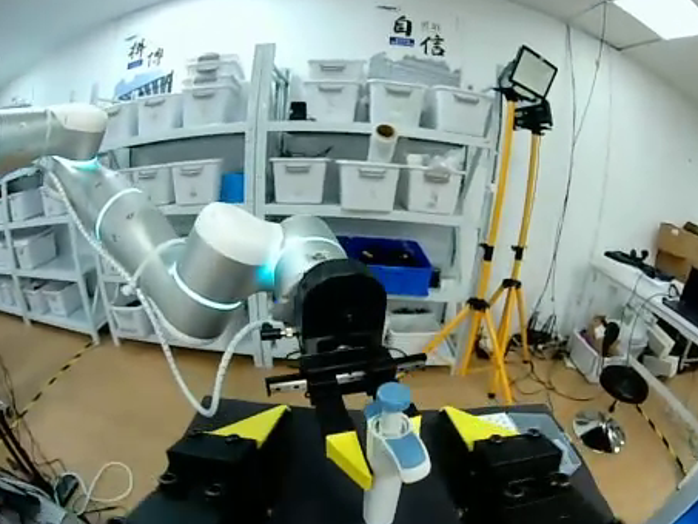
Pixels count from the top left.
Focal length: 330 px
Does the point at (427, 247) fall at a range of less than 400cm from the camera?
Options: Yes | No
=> Yes
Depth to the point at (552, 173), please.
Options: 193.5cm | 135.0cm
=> 193.5cm
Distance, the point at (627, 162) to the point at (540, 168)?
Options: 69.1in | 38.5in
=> 38.5in
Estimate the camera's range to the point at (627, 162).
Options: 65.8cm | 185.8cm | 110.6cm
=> 185.8cm
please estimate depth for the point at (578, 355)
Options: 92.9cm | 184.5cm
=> 184.5cm
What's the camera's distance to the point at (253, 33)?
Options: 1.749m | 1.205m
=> 1.749m
